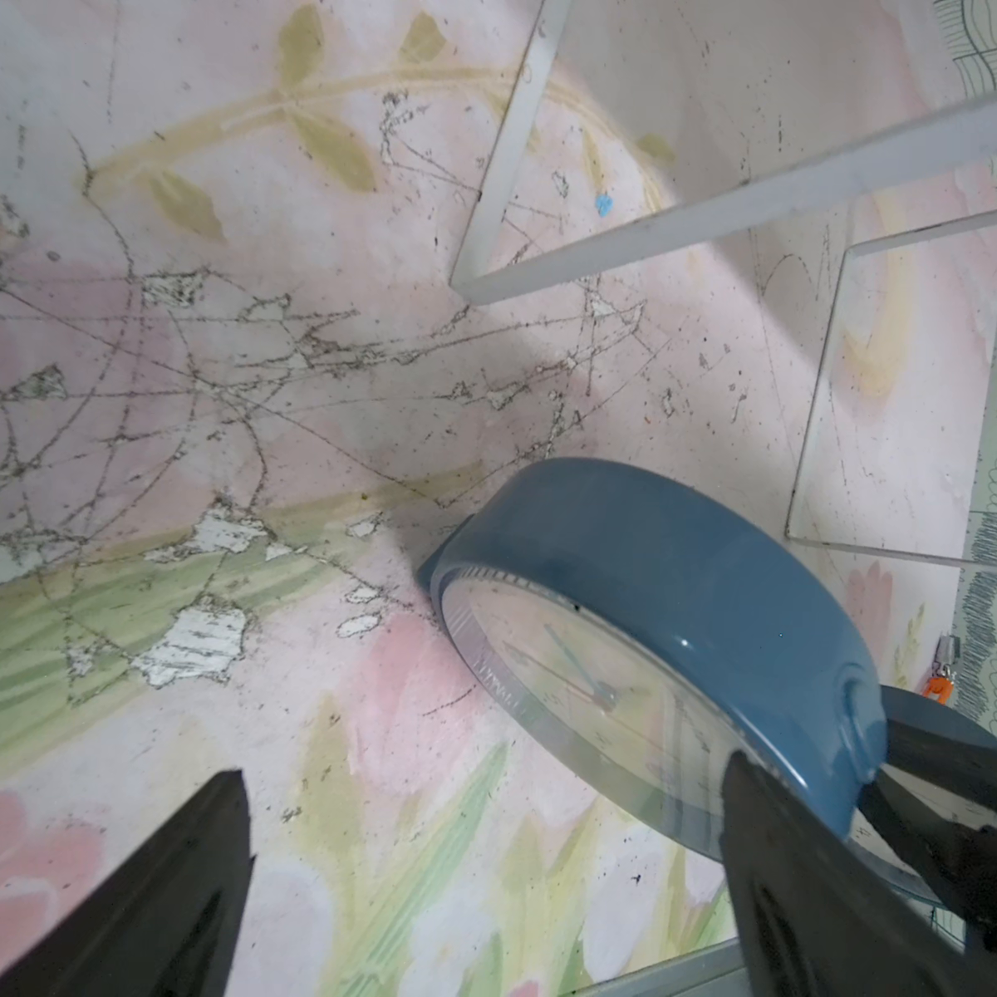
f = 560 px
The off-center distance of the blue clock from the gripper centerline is 0.032 m right.
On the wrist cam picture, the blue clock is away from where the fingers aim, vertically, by 0.013 m up.
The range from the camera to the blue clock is 0.112 m.
